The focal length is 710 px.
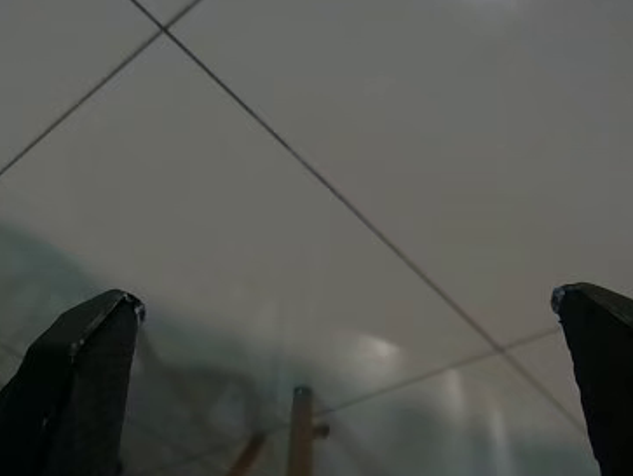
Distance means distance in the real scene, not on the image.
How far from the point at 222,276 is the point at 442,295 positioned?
10.62 inches

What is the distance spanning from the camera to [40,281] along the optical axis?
3.209 feet

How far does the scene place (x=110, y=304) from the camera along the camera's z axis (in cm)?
10.1

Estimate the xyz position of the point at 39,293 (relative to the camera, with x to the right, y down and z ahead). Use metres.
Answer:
(-0.402, 0.081, 1.009)

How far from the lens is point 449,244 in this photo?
800 millimetres

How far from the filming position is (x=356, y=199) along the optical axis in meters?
0.766

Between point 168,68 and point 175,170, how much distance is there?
0.128 metres

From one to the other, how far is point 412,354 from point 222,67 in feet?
1.582

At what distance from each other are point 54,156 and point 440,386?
58.6 centimetres

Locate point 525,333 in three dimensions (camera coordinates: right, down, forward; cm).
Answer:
(25.5, 11.7, 88.9)

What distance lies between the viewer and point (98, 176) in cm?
79.0

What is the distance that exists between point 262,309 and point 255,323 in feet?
0.123

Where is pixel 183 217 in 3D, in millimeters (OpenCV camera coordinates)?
(-154, -25, 817)

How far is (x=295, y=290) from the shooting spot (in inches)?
35.01

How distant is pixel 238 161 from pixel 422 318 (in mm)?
319

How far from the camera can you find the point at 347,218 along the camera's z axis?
2.576 ft

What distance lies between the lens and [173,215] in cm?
81.7

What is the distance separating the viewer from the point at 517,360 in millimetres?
925
